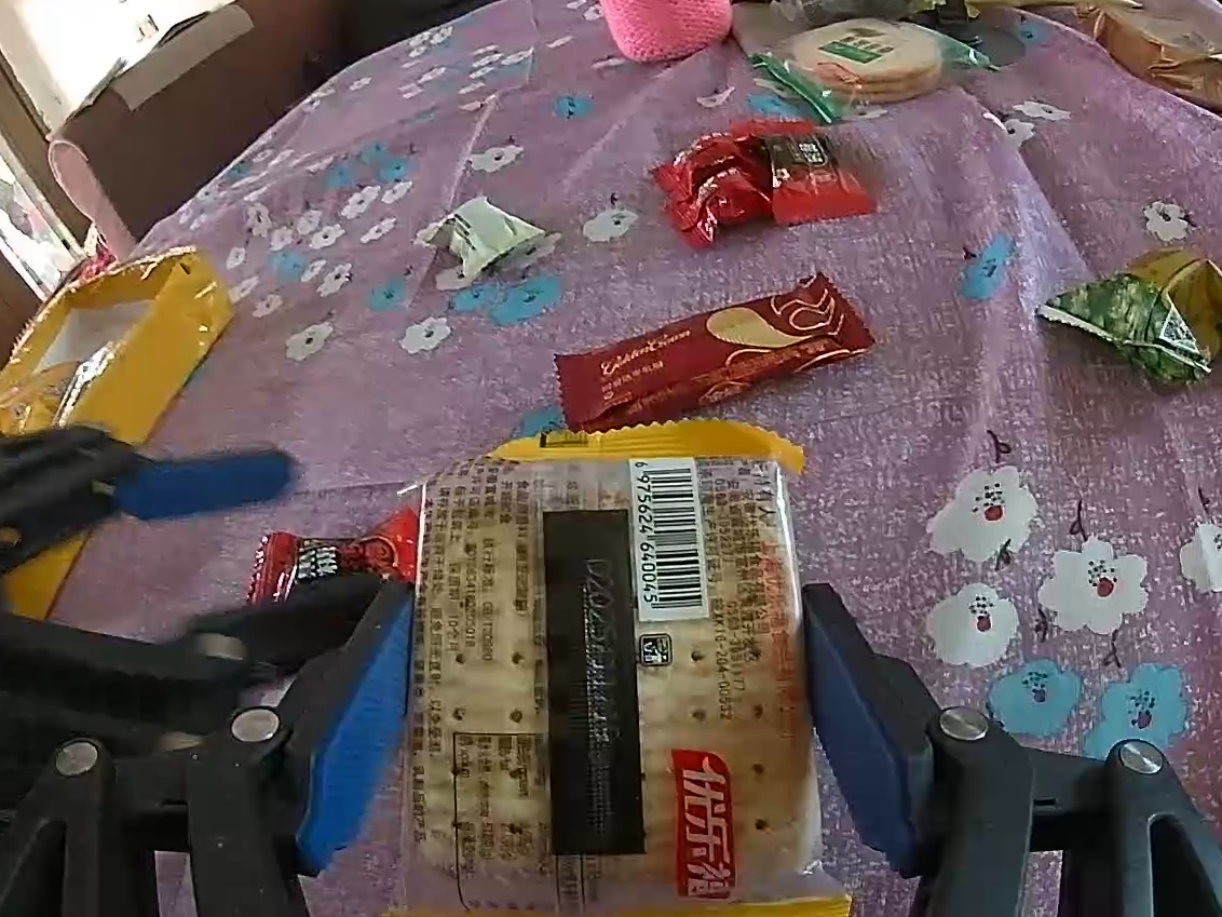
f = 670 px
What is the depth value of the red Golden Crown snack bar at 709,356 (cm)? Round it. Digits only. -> 18
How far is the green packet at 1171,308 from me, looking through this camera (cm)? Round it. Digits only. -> 12
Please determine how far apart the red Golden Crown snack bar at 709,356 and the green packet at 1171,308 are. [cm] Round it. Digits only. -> 13
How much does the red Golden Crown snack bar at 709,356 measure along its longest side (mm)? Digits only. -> 85
